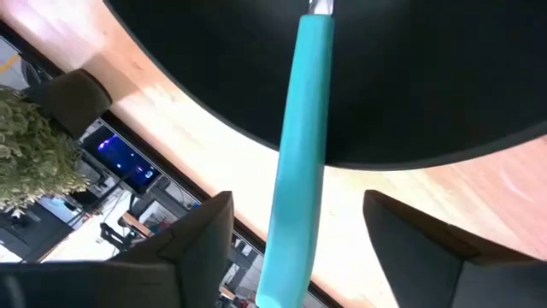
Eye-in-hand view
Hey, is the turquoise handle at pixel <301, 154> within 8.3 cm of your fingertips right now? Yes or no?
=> Yes
